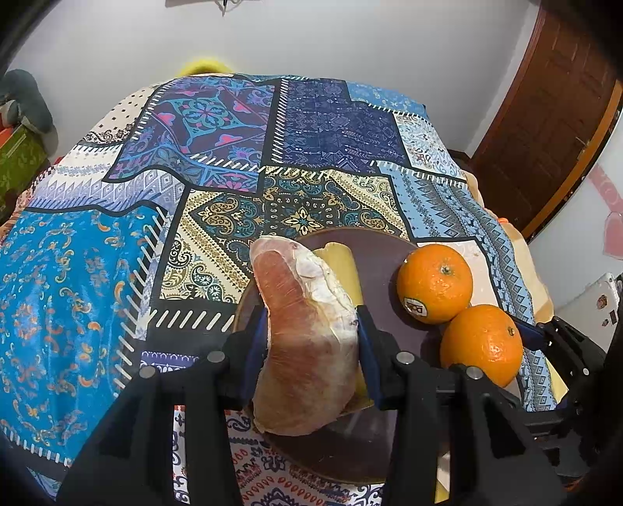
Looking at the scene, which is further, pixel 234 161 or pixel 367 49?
pixel 367 49

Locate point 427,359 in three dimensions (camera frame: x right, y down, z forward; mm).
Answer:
(88, 83, 155)

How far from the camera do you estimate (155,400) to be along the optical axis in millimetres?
50

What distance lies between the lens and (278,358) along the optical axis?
0.336 ft

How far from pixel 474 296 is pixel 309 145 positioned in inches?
10.71

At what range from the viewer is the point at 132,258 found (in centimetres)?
14.2

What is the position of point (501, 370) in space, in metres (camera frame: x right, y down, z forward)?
(0.119, 0.075, 0.100)

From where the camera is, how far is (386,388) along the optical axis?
0.06 m

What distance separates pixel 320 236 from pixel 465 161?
7.395ft

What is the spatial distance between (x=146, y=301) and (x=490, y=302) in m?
0.32

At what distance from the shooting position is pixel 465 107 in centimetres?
130.9

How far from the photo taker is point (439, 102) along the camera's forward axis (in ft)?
4.09

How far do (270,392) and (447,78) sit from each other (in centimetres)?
179.9

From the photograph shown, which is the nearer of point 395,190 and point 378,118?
point 395,190

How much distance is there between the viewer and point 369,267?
18.8 cm

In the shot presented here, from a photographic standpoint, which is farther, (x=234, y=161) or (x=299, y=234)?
(x=234, y=161)

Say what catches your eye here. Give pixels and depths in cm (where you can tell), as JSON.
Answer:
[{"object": "patchwork cloth", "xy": [234, 148], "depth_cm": 26.4}, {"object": "dark brown plate", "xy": [382, 249], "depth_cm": 19.6}, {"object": "brown door", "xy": [553, 128]}, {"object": "pinkish peeled fruit wedge", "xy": [308, 342], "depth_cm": 10.1}]

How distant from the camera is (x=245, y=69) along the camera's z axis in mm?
841
